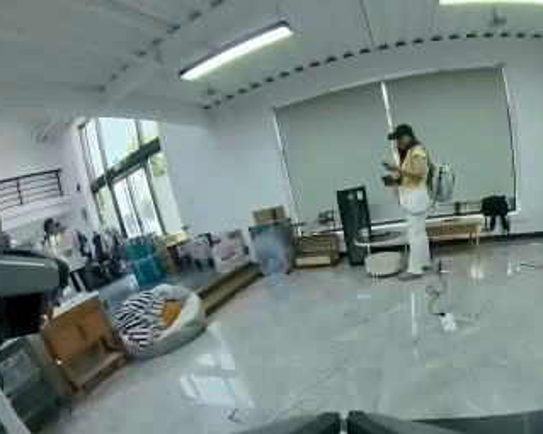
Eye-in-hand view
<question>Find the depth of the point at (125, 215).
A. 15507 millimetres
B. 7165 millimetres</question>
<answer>B</answer>
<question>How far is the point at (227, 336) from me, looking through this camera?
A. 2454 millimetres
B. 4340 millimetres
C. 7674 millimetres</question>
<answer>A</answer>
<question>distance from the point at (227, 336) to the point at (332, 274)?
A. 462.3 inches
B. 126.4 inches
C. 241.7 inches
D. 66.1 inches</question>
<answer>D</answer>
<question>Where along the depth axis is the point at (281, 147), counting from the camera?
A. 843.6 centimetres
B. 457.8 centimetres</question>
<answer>B</answer>
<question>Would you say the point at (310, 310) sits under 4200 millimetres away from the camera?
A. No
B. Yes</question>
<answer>B</answer>
